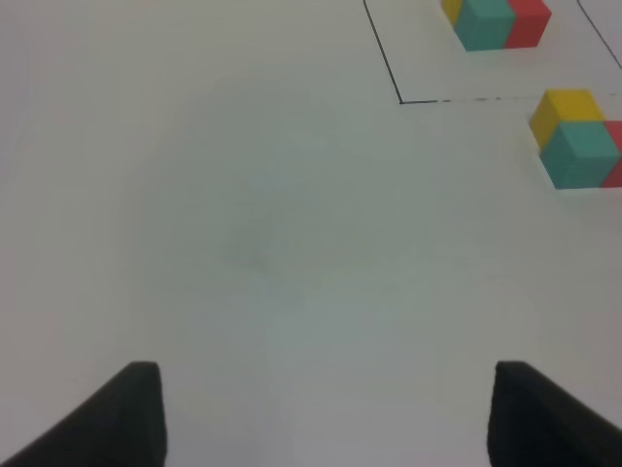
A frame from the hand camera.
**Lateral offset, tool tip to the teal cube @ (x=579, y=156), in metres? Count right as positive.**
0.201

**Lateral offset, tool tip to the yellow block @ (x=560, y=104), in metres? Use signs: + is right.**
0.200

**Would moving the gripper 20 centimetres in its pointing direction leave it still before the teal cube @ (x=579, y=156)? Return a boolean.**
true

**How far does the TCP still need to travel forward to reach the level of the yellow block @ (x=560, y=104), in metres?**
0.391

